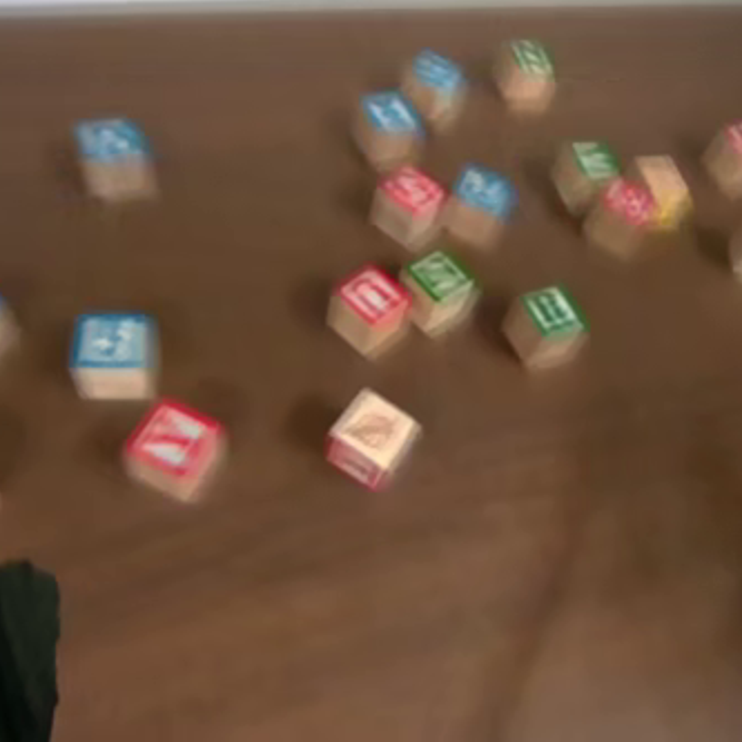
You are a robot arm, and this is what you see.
fingers to the green-lettered cube near (440, 284) forward along the tool axis ... 30 centimetres
the green-lettered cube near (440, 284) lateral side vs the fingertips ... Right
the blue-lettered cube near (116, 342) approach depth from the fingertips ... 23 centimetres
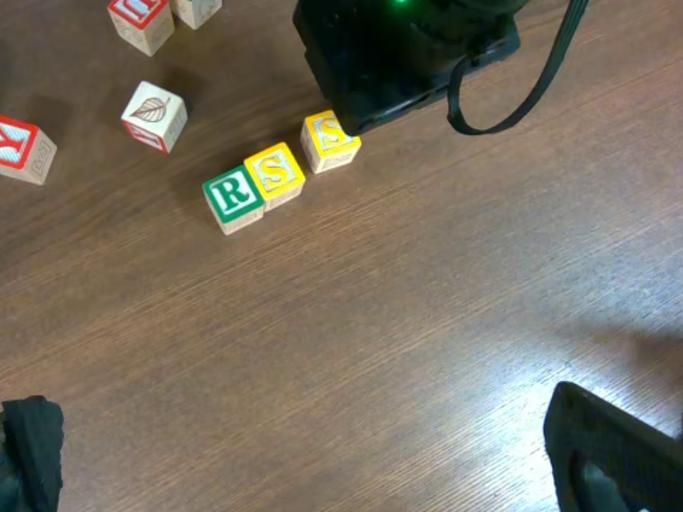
fingers to the green-lettered cube near (229, 191) forward along the tool axis ... 21 centimetres
the yellow-faced cube near (332, 148) lateral side vs the fingertips ... Right
the yellow-faced cube near (332, 148) approach depth from the fingertips ... 23 centimetres
